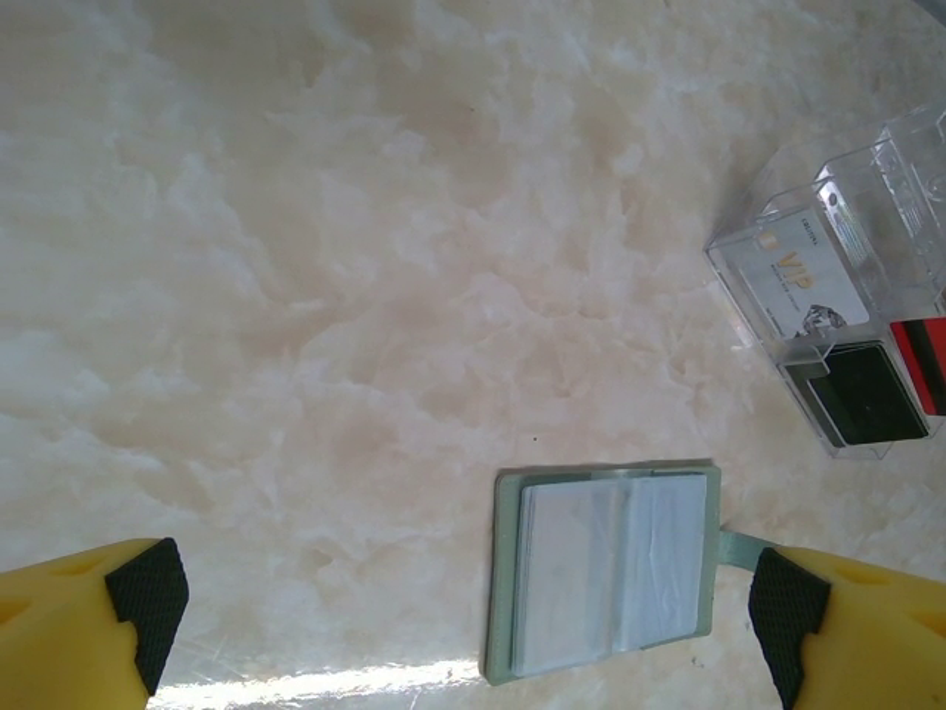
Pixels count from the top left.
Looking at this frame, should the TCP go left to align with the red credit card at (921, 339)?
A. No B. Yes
A.
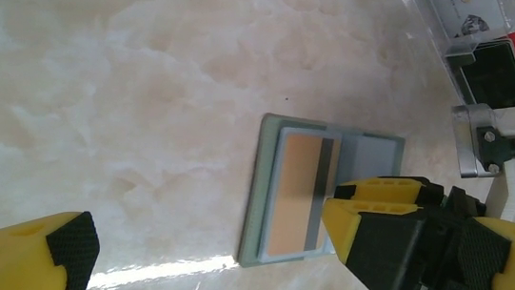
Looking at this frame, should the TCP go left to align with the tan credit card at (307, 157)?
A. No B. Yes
A.
